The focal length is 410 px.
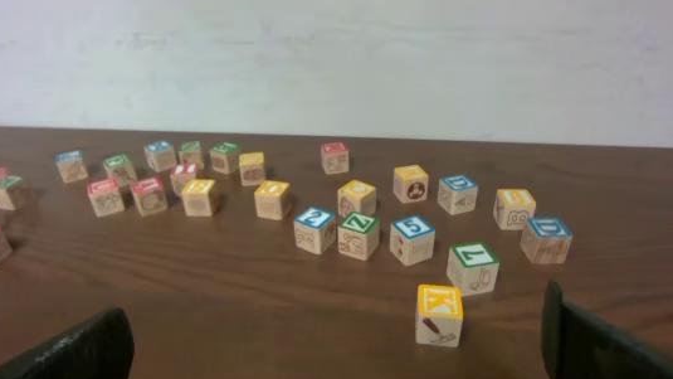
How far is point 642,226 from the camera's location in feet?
1.37

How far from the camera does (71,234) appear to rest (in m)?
0.43

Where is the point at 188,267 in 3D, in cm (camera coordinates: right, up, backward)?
(-13.8, -7.3, -37.7)

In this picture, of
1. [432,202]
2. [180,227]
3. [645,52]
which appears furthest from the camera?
[645,52]

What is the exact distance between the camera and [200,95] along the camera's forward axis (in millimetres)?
639

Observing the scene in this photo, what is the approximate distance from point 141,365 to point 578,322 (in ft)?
0.31

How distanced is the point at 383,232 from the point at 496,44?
31.0 cm

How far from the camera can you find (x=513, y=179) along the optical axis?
508 mm

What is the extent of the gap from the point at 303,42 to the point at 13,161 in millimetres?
464

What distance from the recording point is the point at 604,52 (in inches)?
20.71

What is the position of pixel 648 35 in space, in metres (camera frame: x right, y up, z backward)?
(0.388, 0.191, -0.511)

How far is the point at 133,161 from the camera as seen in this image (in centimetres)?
58.0

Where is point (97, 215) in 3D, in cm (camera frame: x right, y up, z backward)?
(-27.1, -3.0, -45.6)

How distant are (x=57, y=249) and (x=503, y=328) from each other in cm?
42.3

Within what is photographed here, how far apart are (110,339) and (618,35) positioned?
63.1 cm

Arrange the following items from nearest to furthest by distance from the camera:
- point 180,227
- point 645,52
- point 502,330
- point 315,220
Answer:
point 502,330 < point 315,220 < point 180,227 < point 645,52

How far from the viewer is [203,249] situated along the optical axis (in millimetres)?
399

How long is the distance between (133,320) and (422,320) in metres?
0.23

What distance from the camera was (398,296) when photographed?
13.41 inches

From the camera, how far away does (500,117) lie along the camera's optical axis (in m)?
0.59

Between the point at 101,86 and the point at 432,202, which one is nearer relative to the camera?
the point at 432,202

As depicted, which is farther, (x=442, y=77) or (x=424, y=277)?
(x=442, y=77)

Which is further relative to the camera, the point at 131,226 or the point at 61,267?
the point at 131,226
